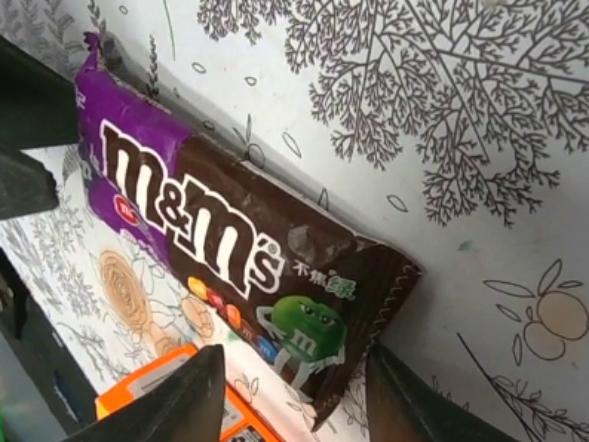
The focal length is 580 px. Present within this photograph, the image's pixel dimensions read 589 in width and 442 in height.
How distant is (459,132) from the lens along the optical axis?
4.42 inches

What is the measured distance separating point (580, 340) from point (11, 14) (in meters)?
0.24

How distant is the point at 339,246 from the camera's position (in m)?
0.13

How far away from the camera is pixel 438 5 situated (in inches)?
4.23

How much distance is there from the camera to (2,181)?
6.31 inches

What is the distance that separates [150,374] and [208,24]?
0.12 meters

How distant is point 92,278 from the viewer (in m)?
0.28

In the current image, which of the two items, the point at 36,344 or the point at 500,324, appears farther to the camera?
the point at 36,344

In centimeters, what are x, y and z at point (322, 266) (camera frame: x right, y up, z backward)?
(0.6, -1.0, -13.1)

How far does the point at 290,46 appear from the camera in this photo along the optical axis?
0.14m

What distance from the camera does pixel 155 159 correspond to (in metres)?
0.16

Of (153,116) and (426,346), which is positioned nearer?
(426,346)

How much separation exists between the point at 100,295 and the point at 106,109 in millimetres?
132

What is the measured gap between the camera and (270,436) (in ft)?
0.64

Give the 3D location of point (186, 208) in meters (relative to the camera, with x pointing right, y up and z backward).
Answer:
(-0.029, 0.003, -0.155)

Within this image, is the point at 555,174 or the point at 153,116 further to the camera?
the point at 153,116

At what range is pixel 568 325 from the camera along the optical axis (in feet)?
0.35

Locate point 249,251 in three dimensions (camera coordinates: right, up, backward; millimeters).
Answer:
(-11, -8, -144)

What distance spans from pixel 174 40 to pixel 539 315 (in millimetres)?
120

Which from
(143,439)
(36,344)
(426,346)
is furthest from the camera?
(36,344)

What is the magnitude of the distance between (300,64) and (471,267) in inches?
2.33

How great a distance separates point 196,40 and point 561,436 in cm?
13.1

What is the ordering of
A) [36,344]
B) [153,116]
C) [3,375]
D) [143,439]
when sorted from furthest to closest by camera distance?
[3,375]
[36,344]
[153,116]
[143,439]
